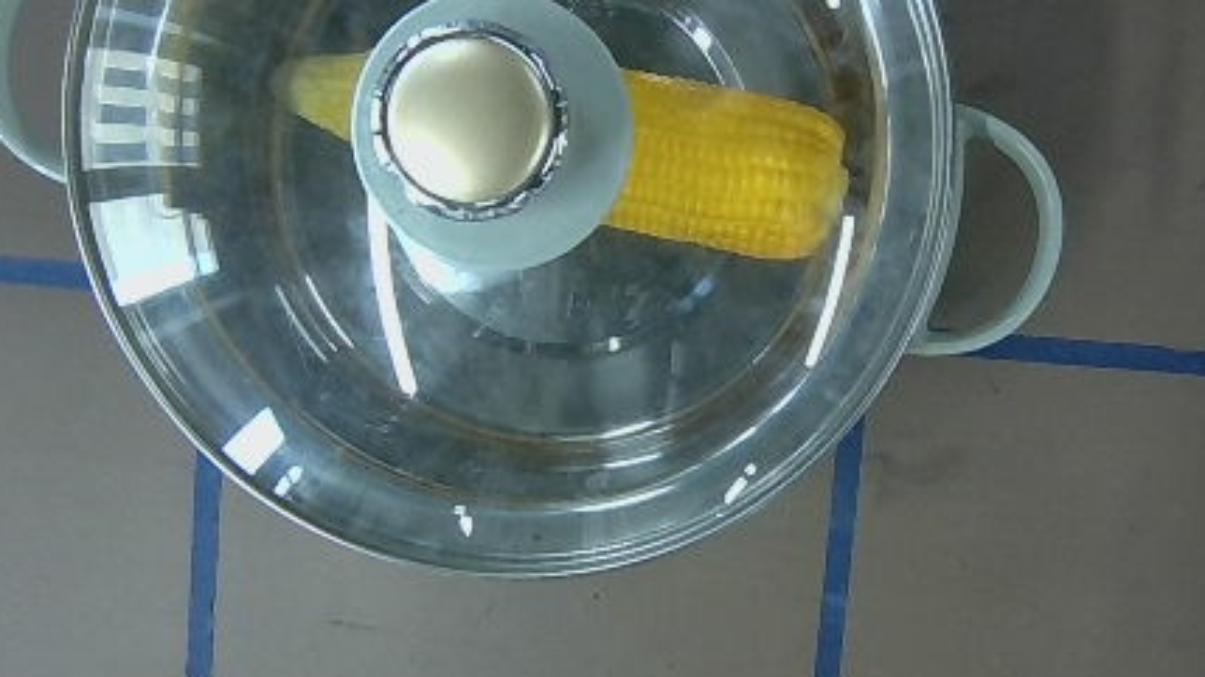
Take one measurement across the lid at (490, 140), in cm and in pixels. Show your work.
True size ≈ 24.0 cm
Opposite edges: (71, 140), (950, 140)
Size in pixels = 950 - 71 = 879 px
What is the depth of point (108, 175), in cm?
35.6
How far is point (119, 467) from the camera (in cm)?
49.7
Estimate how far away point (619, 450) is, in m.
0.414
